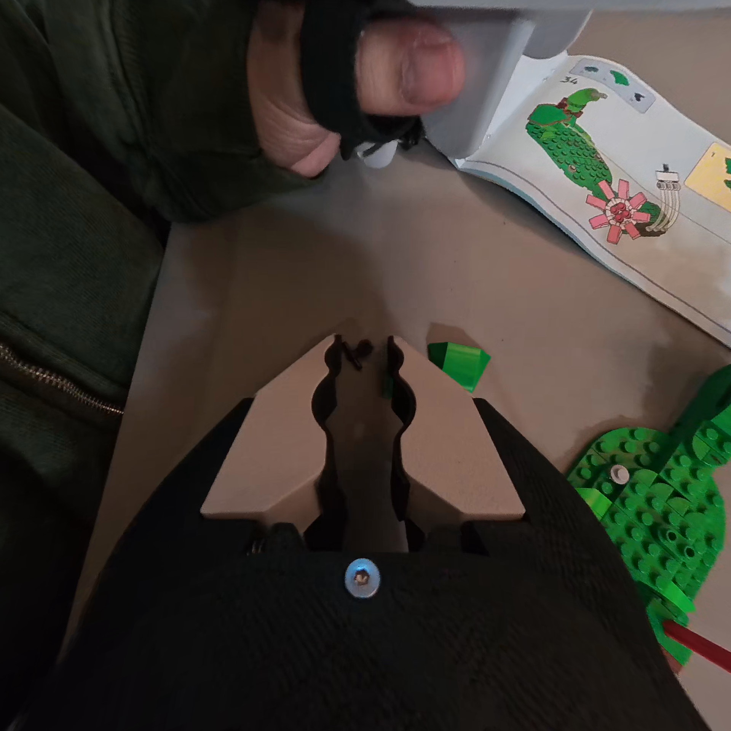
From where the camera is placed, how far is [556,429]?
0.483 feet

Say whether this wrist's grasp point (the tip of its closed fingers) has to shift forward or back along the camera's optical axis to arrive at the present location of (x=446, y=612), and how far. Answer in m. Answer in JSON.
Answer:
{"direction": "back", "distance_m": 0.107}

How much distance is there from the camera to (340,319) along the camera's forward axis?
161 millimetres

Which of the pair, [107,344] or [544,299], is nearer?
[107,344]

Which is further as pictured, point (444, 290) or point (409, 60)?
point (444, 290)

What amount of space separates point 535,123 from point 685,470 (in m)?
0.203

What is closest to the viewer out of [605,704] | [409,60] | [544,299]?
[605,704]

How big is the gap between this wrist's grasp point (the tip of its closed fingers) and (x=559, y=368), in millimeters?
100

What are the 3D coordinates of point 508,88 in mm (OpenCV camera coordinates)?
(90, -175, 194)

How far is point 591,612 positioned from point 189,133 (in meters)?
0.184

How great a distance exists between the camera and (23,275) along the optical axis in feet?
0.352

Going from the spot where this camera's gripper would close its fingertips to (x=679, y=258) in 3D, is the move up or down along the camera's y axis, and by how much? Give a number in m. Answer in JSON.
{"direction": "up", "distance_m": 0.046}

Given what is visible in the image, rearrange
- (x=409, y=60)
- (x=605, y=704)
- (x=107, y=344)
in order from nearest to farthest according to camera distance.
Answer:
(x=605, y=704) < (x=409, y=60) < (x=107, y=344)

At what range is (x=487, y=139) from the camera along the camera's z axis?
0.622ft

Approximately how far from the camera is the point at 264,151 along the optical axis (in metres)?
0.130

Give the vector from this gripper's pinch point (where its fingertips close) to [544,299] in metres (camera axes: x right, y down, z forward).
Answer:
(0.097, -0.022, 0.012)

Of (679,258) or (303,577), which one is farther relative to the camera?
(679,258)

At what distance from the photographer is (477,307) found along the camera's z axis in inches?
6.44

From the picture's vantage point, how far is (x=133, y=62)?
109 mm

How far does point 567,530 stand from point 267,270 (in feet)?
0.545

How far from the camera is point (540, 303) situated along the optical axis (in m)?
0.164

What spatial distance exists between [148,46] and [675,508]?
0.271 metres

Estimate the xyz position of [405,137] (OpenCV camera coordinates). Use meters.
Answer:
(0.016, -0.092, 0.124)

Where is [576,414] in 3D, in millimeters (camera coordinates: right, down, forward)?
(103, 24, 149)

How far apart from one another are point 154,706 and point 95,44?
0.178 metres

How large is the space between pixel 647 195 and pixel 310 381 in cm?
22.6

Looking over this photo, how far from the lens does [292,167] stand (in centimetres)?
15.0
